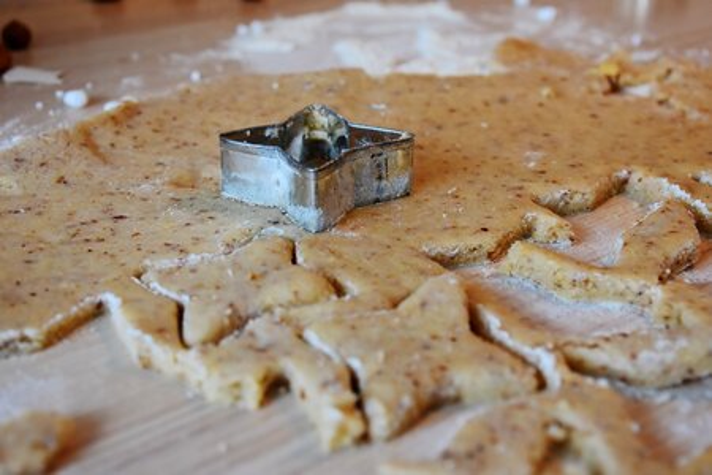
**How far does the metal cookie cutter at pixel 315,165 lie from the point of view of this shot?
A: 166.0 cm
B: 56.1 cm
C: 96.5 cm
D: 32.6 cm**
D

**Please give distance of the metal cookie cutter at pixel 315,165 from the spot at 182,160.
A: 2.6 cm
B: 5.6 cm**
B

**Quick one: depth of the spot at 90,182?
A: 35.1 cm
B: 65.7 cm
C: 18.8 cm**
A

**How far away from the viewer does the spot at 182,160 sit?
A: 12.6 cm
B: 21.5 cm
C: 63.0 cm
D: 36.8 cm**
D

